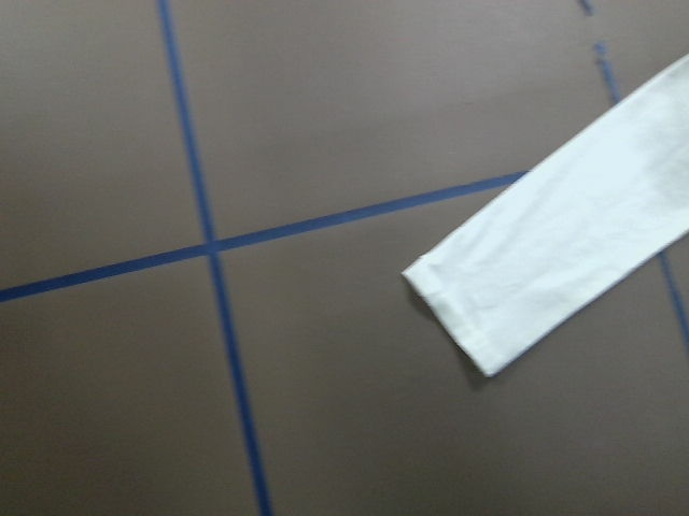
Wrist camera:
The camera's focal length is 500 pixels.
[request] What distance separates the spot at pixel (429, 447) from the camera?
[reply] About 42.4 cm.
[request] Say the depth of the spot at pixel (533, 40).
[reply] About 48.2 cm.
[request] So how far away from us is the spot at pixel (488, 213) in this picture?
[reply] About 45.5 cm.
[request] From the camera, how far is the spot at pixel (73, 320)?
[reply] About 41.4 cm.
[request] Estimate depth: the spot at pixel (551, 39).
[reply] About 48.4 cm.
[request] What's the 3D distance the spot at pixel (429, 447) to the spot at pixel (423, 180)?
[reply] About 23.4 cm.
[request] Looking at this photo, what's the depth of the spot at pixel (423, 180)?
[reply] About 45.5 cm.
